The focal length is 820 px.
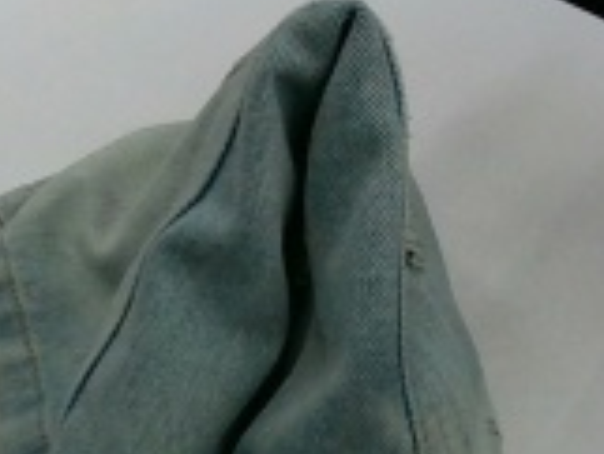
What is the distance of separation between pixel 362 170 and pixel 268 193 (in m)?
0.023

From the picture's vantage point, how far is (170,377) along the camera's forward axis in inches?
7.20

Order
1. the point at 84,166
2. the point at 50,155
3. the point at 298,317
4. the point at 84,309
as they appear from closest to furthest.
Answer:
the point at 298,317, the point at 84,309, the point at 84,166, the point at 50,155

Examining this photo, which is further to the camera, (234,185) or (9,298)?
(9,298)

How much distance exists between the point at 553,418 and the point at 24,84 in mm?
281

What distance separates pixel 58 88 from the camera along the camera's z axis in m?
0.395

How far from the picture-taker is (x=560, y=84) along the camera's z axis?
0.468 metres

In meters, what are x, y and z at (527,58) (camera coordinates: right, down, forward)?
(0.131, -0.099, 0.483)

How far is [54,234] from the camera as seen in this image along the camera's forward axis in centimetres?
27.1

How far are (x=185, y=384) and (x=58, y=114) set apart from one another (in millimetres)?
237

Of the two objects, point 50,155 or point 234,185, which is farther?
point 50,155

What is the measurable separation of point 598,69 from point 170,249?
14.95 inches

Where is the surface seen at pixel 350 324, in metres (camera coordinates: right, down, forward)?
(0.009, 0.019, 0.168)

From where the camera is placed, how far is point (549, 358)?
1.105ft

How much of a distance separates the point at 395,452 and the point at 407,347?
21 millimetres

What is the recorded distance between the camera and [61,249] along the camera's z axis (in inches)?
10.58

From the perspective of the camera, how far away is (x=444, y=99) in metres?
0.441

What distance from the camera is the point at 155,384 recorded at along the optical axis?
183 millimetres

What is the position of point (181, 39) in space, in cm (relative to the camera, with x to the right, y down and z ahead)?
(-6.7, -10.4, 44.1)

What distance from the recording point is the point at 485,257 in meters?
0.369

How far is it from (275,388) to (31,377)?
9.3cm

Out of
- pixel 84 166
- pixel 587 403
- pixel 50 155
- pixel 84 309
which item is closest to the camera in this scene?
pixel 84 309

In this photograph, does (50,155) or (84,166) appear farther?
(50,155)
